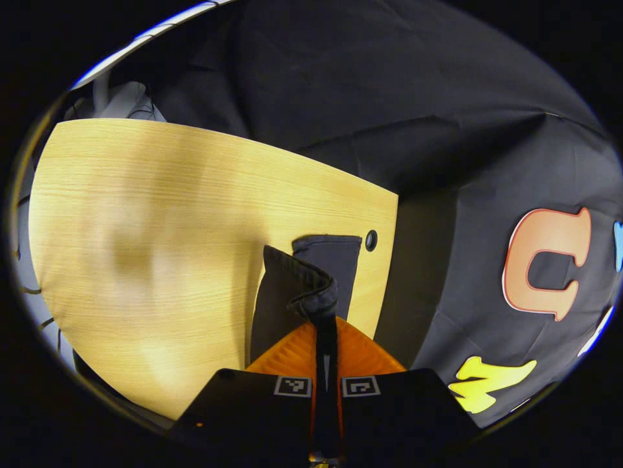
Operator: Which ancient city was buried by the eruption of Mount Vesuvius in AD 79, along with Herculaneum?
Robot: Pompeii
Operator: In this picture, how far from the camera is the spot at (x=437, y=298)? Roughly is fine.
Robot: The spot at (x=437, y=298) lies at roughly 0.49 m from the camera.
Operator: what depth is the light wooden table at pixel (x=163, y=227) at
Roughly is fine.
Robot: The depth of the light wooden table at pixel (x=163, y=227) is 0.19 m.
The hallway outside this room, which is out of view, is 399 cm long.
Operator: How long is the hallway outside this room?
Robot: The hallway is 399 cm long.
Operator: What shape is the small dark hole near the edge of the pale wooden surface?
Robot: The hole is round, though it looks oval from this angle.
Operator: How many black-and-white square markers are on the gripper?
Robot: There are two square markers on the gripper.
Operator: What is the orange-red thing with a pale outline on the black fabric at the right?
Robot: It is a cut-out letter that looks like a U turned on its side.
